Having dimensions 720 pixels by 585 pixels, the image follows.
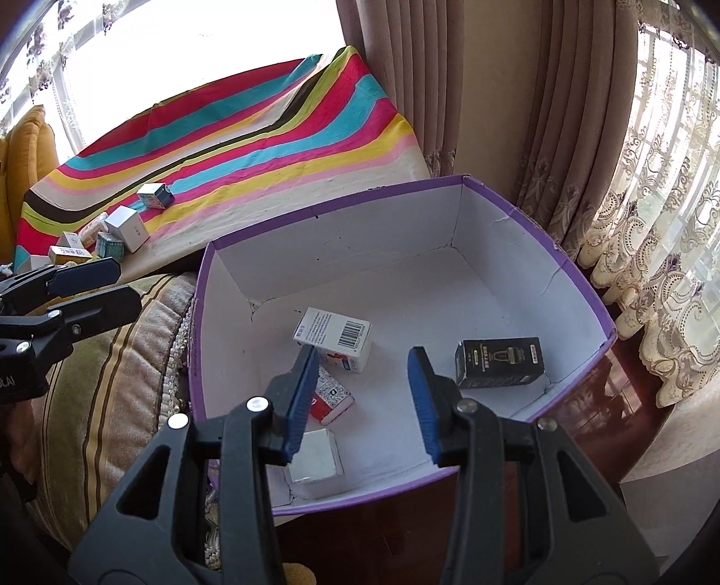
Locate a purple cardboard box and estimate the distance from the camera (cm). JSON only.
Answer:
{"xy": [568, 272], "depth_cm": 20.2}

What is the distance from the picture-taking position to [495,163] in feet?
2.595

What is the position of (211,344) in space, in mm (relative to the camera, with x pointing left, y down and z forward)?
(125, 53, 197)

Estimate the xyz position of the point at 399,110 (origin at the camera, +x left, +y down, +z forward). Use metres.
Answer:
(-0.075, -0.366, 0.511)

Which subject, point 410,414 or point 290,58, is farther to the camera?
point 290,58

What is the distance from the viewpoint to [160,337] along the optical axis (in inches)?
6.42

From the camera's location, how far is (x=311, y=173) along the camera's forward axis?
1.084 feet

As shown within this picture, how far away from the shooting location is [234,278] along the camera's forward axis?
0.285 meters

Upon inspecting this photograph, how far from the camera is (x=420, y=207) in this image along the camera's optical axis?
12.10 inches

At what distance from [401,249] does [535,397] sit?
9.41 inches

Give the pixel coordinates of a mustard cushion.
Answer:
(27,152)

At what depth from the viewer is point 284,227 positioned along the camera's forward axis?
0.266m

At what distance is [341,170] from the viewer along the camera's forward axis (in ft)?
1.075

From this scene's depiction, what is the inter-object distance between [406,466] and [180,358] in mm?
208

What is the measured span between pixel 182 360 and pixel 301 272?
0.580 ft

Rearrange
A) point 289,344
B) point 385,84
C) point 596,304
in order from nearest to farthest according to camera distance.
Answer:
point 596,304, point 289,344, point 385,84

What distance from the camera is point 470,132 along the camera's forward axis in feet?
2.211
